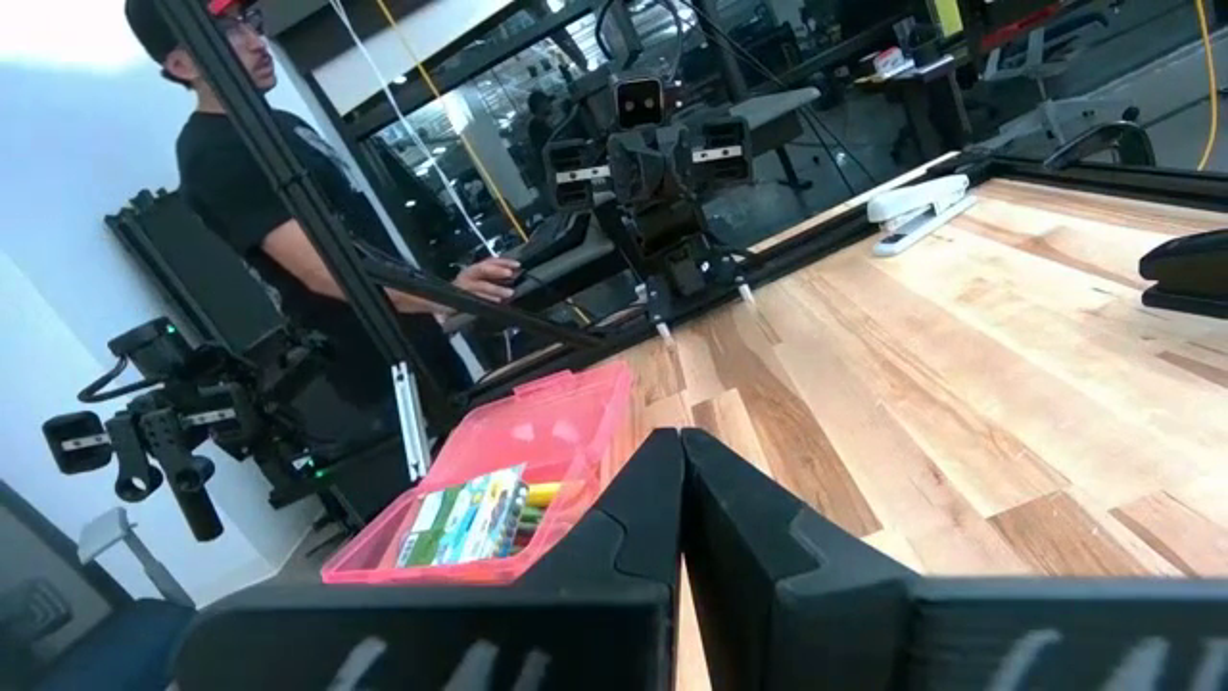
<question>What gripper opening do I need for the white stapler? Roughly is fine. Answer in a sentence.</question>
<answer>The width of the white stapler is 5 cm.</answer>
